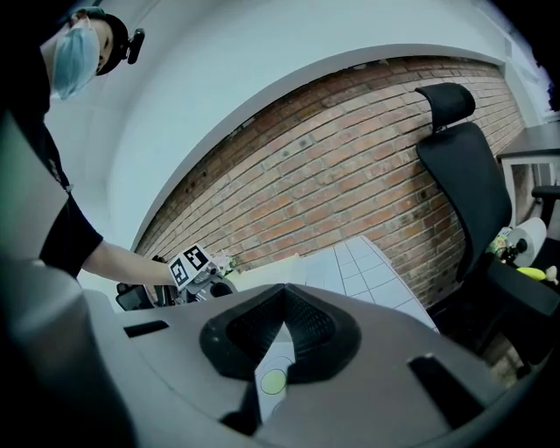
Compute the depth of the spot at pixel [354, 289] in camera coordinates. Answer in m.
0.261 m
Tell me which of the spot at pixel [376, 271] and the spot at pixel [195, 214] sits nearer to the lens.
the spot at pixel [376, 271]
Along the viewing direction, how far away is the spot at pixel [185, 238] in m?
0.844 m
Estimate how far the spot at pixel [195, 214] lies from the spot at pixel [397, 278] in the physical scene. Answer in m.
0.982 m
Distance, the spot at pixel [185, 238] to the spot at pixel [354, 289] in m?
1.056 m
